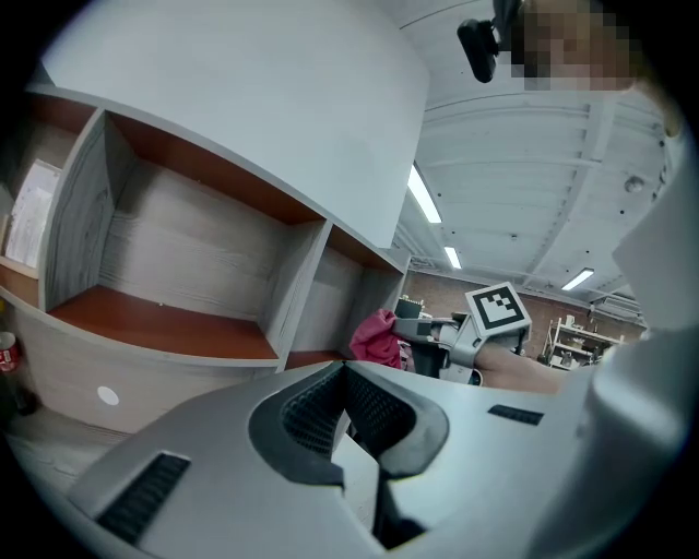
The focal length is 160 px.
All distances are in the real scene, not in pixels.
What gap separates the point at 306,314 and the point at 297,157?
0.349 meters

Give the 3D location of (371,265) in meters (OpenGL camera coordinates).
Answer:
(0.062, 0.033, -0.432)

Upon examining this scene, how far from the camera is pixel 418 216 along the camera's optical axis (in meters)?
2.976

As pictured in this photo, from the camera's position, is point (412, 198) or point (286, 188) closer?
point (286, 188)

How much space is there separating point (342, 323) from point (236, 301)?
0.291 meters

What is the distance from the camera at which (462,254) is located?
372.9 cm

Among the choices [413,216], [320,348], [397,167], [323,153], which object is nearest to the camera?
[323,153]

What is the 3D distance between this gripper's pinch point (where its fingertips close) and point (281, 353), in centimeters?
14.8

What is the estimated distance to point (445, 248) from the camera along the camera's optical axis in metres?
3.111

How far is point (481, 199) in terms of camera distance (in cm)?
181.6

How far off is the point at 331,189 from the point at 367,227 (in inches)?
6.24

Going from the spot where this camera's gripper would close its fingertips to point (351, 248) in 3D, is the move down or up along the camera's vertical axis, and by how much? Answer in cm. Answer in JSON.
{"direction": "up", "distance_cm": 11.5}

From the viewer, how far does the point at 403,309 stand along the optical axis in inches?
99.45

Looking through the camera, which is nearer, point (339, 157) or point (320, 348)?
point (339, 157)

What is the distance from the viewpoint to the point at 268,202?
0.695 feet

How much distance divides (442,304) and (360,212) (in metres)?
5.485

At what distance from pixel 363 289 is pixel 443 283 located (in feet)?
18.210

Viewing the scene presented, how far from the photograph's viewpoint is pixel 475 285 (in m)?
4.284

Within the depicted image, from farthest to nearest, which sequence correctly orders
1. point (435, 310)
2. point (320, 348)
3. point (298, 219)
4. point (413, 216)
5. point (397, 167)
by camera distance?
point (435, 310) → point (413, 216) → point (397, 167) → point (320, 348) → point (298, 219)

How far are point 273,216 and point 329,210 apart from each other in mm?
137

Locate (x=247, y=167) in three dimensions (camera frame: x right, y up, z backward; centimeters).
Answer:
(-10.5, 11.5, -13.5)

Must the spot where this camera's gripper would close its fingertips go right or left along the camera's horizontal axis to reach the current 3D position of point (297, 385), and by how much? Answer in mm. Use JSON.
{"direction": "left", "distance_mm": 33}

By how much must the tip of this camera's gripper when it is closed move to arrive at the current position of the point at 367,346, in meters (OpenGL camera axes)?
(0.025, -0.064, -0.157)

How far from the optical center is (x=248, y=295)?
27.9cm

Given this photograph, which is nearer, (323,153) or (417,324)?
(417,324)

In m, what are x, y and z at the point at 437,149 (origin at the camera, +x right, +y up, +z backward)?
(0.995, 1.450, -1.421)

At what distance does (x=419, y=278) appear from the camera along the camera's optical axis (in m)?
5.644
